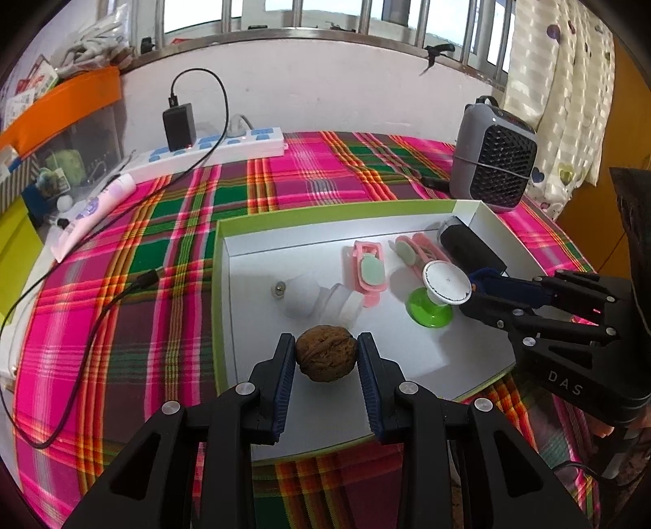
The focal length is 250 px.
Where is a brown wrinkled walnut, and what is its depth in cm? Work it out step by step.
Pixel: (326, 349)
Opposite edges: (326, 325), (326, 382)
Span in pixels = 382 − 325 = 57 px
True span ≈ 2.7 cm
Depth = focal length × true span / span in pixels = 250 × 2.7 / 57 = 11.8 cm
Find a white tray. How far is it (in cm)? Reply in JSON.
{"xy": [455, 360], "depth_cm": 13.6}
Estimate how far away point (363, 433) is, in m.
0.107
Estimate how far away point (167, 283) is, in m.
0.161
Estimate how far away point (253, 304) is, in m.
0.154
